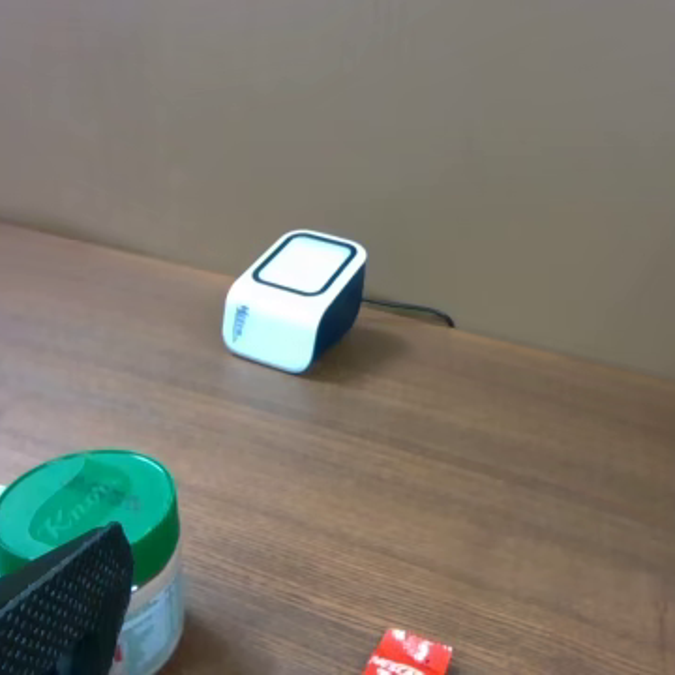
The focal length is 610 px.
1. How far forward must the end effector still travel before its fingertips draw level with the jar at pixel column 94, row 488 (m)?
roughly 0.126 meters
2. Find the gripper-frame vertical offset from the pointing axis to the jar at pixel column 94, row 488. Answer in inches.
down by 3.5 inches
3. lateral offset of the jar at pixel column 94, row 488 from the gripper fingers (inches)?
left by 5.3 inches
